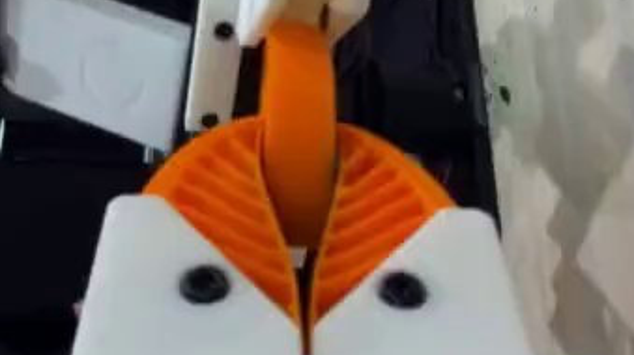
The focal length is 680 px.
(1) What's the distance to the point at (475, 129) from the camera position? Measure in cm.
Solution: Close to 42.7 cm.
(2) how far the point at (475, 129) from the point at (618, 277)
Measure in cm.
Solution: 13.6 cm
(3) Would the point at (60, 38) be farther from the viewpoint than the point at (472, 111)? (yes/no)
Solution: No.
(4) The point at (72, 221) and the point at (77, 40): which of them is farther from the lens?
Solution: The point at (72, 221) is farther.
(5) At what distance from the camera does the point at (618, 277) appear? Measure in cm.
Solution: Around 31.9 cm.
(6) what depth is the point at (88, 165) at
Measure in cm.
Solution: Roughly 103.5 cm from the viewpoint.
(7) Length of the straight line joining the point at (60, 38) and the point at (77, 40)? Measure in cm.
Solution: Straight line: 0.8 cm.
